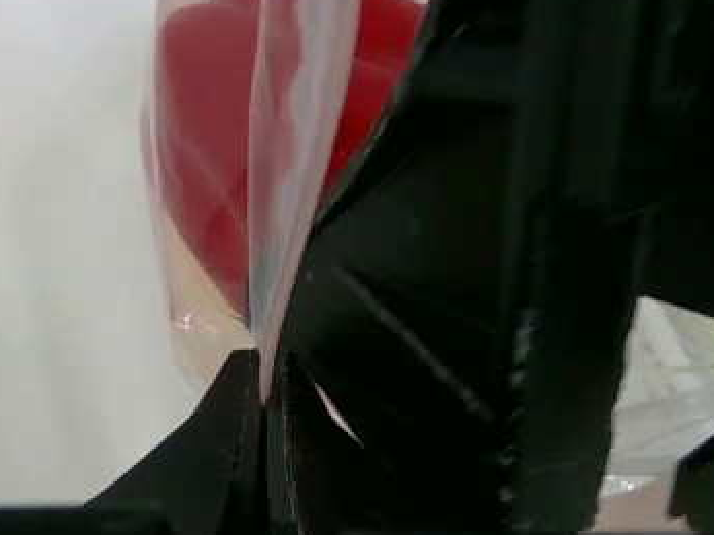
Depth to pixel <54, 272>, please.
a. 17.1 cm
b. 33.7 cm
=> b. 33.7 cm
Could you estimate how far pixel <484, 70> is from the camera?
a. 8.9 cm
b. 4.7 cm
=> a. 8.9 cm
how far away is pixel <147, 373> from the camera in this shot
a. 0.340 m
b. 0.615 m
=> a. 0.340 m
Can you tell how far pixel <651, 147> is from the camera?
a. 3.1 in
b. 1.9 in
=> a. 3.1 in
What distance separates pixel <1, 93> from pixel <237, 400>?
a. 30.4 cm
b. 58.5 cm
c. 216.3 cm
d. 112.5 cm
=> a. 30.4 cm
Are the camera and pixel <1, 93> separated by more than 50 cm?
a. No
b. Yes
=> a. No
